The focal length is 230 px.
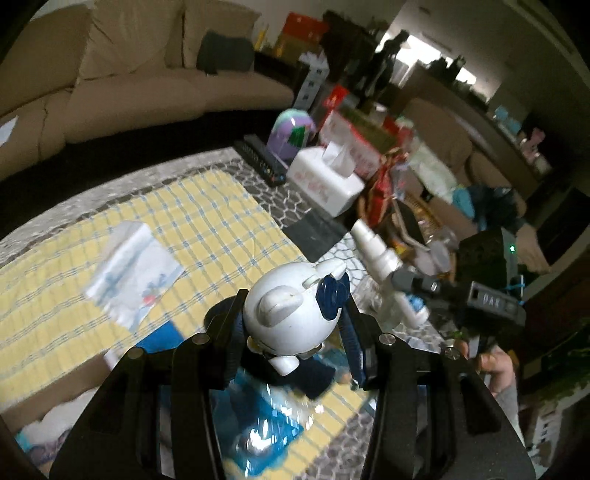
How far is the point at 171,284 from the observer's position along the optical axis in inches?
11.76

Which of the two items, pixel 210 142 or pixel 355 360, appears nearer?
pixel 355 360

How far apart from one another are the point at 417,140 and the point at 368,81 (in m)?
1.661

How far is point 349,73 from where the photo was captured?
1934 mm

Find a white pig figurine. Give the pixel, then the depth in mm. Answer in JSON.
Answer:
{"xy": [291, 308], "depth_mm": 83}

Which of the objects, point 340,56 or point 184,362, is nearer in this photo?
point 184,362

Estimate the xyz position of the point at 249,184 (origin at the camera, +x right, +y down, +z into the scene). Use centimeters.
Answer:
(-10.0, -12.5, 51.1)

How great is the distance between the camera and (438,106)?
51.62 inches

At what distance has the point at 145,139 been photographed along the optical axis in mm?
705

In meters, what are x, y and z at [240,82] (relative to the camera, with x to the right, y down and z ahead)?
(-0.282, -0.839, 0.996)

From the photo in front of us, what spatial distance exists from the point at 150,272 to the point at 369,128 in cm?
57.3

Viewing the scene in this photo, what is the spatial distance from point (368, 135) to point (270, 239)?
0.363 meters

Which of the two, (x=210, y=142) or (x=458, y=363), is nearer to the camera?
(x=458, y=363)

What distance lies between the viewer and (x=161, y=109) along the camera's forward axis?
0.670 metres

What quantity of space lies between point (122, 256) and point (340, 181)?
17.43 inches

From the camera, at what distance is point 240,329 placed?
0.095 metres

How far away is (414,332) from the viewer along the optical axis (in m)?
0.426

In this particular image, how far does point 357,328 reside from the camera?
82 mm
